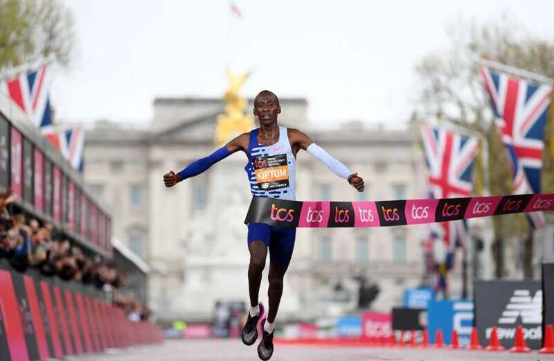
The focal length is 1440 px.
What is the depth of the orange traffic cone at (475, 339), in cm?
2335.9
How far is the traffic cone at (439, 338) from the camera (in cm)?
2710.9
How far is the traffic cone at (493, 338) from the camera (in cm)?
2187.5
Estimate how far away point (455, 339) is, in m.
24.781
